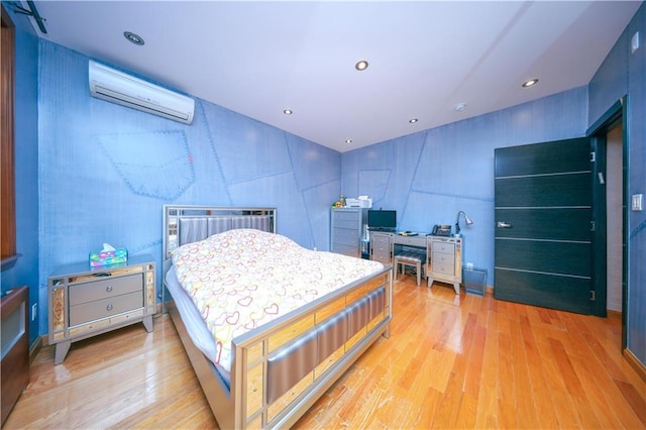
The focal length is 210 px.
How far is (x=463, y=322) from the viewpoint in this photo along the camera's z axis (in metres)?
2.39

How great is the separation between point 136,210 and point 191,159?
86 centimetres

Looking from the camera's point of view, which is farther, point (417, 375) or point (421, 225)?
point (421, 225)

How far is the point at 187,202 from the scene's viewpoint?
2.73 meters

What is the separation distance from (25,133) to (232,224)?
74.2 inches

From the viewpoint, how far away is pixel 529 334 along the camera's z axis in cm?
215

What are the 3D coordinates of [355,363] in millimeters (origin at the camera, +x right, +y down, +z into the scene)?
(274, 1245, 1754)

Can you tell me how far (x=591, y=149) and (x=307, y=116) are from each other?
365cm

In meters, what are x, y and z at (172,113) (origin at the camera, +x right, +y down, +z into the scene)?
(-1.78, -1.19, 2.47)

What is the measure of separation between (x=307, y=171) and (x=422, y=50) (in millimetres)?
2785

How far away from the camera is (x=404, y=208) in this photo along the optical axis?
430cm

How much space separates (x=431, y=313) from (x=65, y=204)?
4060 mm

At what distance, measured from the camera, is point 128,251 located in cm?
233

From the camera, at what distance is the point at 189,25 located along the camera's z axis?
1725 millimetres

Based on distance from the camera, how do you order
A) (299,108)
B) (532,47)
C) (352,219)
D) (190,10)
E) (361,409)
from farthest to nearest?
(352,219) > (299,108) > (532,47) > (190,10) > (361,409)

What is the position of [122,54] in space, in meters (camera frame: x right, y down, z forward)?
(-1.96, -1.57, 2.05)

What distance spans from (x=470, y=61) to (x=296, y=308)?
2807mm

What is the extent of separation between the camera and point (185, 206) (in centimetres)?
263

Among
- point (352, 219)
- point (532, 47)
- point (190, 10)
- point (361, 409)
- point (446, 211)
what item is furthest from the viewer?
point (352, 219)

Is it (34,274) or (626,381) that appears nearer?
(626,381)

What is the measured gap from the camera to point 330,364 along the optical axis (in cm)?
143

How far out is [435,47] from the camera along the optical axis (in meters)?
1.93
